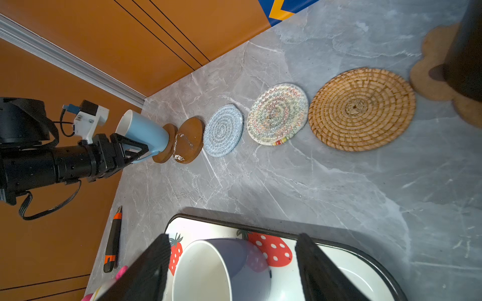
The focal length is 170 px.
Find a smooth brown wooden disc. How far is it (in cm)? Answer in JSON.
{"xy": [188, 142], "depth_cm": 39.9}
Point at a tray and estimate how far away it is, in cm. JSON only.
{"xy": [367, 274], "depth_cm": 15.6}
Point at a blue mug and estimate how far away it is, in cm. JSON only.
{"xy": [136, 127], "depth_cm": 38.3}
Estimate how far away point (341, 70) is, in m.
0.243
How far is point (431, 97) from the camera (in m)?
0.173
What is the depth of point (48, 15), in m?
0.439
